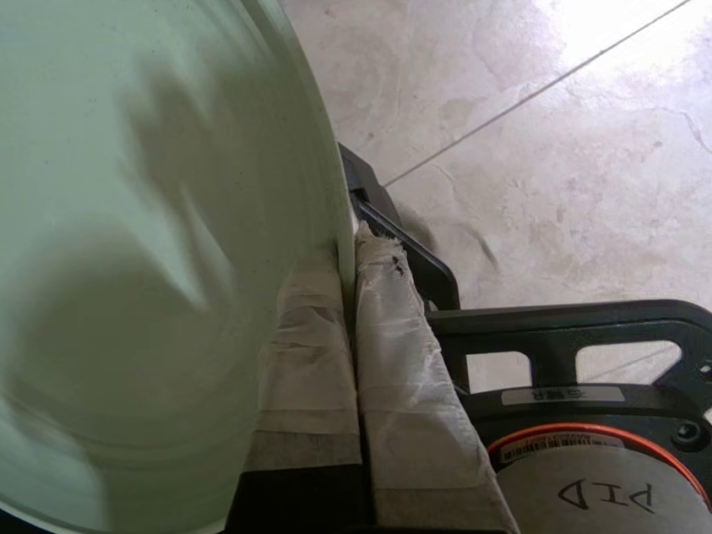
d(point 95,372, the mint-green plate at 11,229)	58 mm.
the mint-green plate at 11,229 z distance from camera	177 mm.
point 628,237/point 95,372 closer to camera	Point 95,372.
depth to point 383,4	581 mm.
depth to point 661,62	562 mm.
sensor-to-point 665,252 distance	617 mm.
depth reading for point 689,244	612 mm.
